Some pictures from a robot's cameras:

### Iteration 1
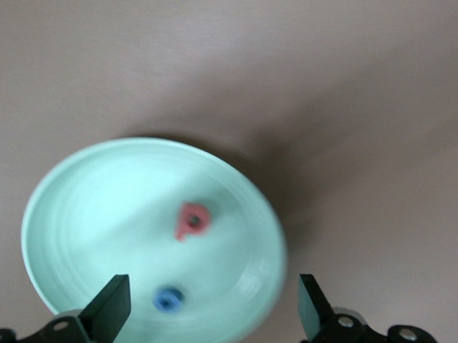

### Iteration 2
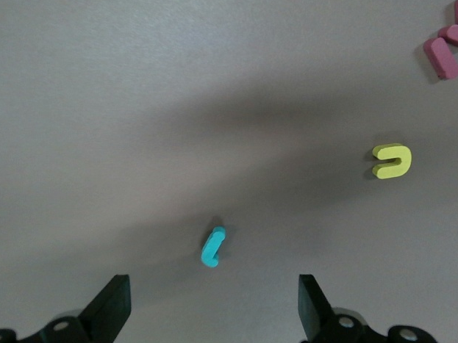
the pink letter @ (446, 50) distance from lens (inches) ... 6.9
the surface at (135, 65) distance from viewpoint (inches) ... 7.1
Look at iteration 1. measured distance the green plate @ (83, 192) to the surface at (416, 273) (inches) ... 11.5
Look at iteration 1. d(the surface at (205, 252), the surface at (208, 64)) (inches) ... 5.8
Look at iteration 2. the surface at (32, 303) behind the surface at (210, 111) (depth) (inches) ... 2.0
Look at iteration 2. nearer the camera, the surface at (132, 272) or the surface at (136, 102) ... surface at (136, 102)
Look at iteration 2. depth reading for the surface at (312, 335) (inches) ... 4.6
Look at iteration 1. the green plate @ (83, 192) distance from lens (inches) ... 8.4
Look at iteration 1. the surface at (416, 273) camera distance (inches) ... 10.0
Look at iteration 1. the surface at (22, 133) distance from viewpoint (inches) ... 8.3
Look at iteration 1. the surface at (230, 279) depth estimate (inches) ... 9.6
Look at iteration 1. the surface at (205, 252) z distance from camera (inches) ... 9.3
